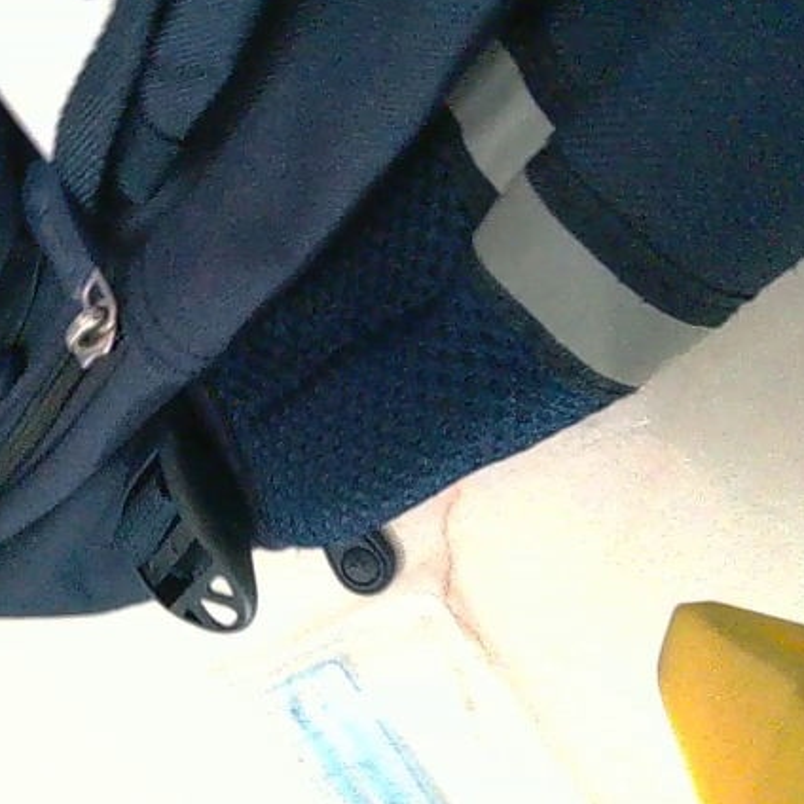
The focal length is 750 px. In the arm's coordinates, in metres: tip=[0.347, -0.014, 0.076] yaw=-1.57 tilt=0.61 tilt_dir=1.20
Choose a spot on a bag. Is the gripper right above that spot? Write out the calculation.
Bag: at (317, 198)
Going straight down, the gripper lands at: (479, 473)
Offset right in the picture: about -0.013 m
Offset up in the picture: about 0.053 m
Picture right, in the arm's axes = (cos(yaw), sin(yaw)) = (cos(-1.57), sin(-1.57)) = (0.001, -1.000)
Picture up, in the arm's axes = (-sin(yaw), cos(yaw)) = (1.000, 0.001)
Move = offset right * picture right + offset up * picture up = -0.013 * (0.001, -1.000) + 0.053 * (1.000, 0.001) = (0.053, 0.013) m
Goal = tip + move = (0.347, -0.014) + (0.053, 0.013) = (0.400, -0.001) m
Distance to move = sqrt(0.053^2 + 0.013^2) = 0.055 m
Lined up (within 0.02 m)? 0.055 >= 0.02, so no
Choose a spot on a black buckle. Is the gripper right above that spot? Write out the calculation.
Black buckle: at (200, 577)
Going straight down, the gripper lands at: (479, 473)
Offset right in the picture: about -0.039 m
Offset up in the picture: about -0.016 m
Picture right, in the arm's axes = (cos(yaw), sin(yaw)) = (cos(-1.57), sin(-1.57)) = (0.001, -1.000)
Picture up, in the arm's axes = (-sin(yaw), cos(yaw)) = (1.000, 0.001)
Move = offset right * picture right + offset up * picture up = -0.039 * (0.001, -1.000) + (-0.016) * (1.000, 0.001) = (-0.016, 0.039) m
Goal = tip + move = (0.347, -0.014) + (-0.016, 0.039) = (0.331, 0.025) m
Distance to move = sqrt((-0.016)^2 + 0.039^2) = 0.042 m
Lined up (within 0.02 m)? 0.042 >= 0.02, so no
